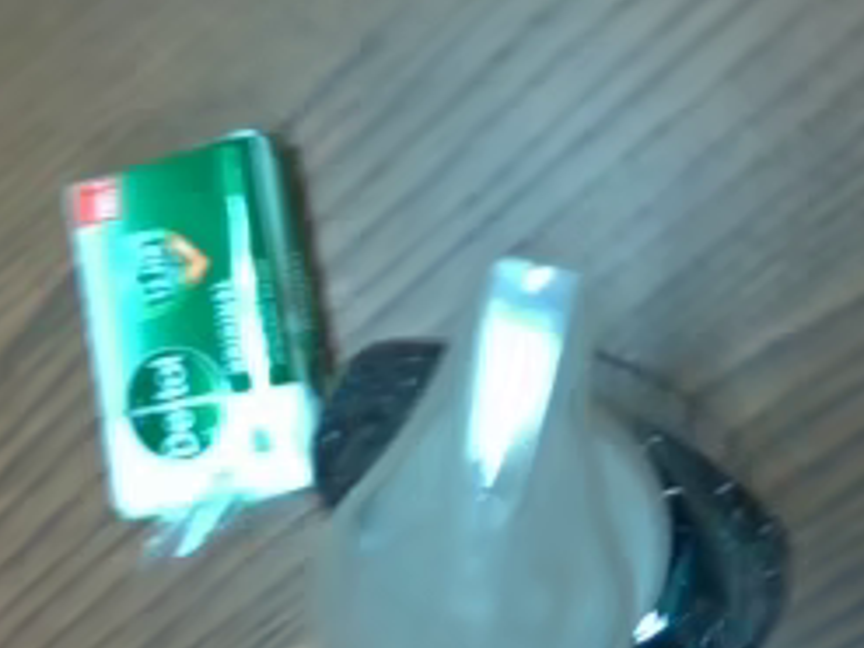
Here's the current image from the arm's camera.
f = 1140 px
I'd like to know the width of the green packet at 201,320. 58 mm
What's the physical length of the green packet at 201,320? 89 mm
